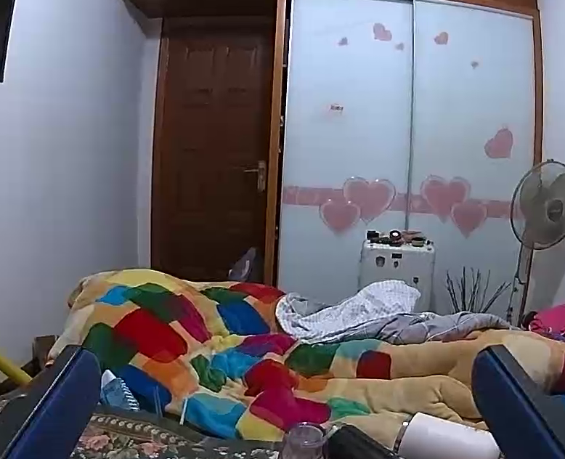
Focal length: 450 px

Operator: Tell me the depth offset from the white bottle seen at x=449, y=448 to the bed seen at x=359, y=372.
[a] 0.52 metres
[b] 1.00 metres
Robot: a
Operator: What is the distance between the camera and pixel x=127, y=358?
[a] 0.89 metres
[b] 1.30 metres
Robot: a
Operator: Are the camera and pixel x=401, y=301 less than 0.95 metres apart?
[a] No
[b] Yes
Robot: a
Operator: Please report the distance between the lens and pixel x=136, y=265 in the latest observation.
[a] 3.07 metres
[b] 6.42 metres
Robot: a
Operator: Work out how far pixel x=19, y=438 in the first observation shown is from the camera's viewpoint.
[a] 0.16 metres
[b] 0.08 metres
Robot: b
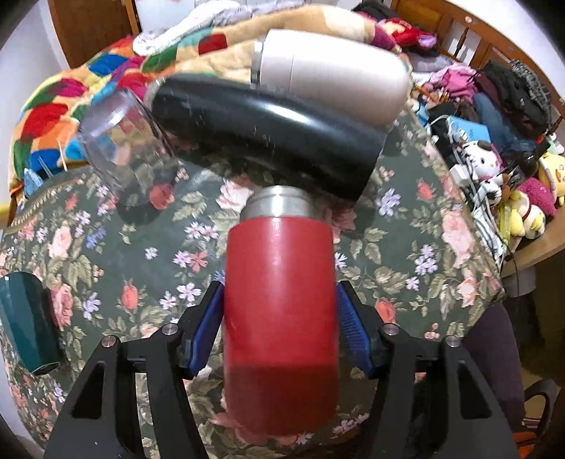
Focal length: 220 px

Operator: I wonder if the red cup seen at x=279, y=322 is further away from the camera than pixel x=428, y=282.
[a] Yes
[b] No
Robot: b
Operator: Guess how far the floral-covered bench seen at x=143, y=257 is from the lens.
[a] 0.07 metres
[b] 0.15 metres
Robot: b
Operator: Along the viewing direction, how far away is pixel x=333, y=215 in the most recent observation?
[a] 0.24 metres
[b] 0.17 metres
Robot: b
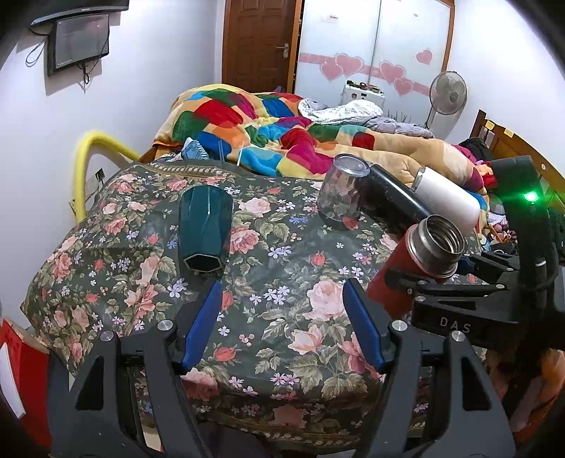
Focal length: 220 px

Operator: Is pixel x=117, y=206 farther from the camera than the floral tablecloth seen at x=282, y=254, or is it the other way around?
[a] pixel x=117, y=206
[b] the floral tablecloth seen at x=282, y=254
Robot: a
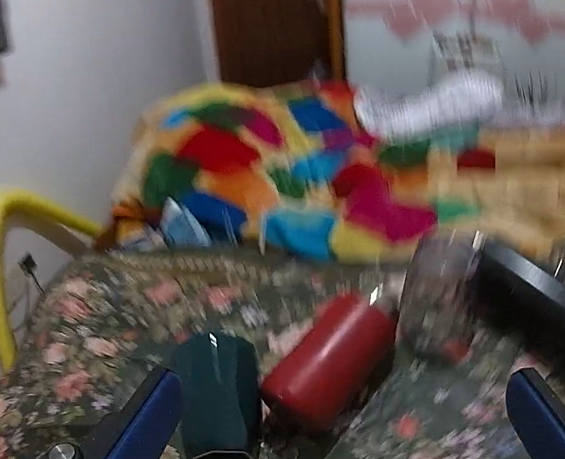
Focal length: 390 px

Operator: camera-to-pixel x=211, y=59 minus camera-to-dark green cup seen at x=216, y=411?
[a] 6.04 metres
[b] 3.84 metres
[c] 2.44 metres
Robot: c
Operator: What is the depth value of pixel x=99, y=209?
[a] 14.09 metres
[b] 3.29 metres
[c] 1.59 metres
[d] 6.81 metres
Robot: c
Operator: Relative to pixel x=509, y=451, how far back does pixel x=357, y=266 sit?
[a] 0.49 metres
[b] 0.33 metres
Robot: b
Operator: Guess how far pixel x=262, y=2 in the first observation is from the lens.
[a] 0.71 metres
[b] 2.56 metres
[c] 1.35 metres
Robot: b
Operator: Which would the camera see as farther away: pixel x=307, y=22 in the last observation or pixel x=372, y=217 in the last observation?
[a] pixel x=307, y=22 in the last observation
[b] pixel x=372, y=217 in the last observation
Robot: a
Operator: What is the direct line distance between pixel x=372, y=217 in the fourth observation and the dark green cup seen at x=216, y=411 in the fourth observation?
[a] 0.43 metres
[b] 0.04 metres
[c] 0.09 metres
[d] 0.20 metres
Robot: a
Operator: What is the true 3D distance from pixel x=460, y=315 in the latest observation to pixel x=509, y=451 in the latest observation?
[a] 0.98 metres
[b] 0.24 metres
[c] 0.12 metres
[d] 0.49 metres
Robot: c
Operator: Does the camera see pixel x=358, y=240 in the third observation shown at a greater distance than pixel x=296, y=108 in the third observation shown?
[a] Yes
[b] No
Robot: b
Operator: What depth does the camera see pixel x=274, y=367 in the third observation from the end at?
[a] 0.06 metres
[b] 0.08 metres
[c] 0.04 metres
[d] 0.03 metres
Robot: b
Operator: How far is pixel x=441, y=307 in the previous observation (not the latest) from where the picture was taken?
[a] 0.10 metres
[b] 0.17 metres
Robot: a
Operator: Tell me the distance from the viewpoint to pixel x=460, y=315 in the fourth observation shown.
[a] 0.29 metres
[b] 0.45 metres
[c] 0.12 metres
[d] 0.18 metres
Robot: a
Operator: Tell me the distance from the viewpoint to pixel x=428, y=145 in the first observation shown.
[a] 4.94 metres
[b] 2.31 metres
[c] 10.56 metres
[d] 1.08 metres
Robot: b
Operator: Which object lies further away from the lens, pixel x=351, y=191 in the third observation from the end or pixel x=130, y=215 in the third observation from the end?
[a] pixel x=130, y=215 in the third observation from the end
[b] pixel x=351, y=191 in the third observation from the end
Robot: a
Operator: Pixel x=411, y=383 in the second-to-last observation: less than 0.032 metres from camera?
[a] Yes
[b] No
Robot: b
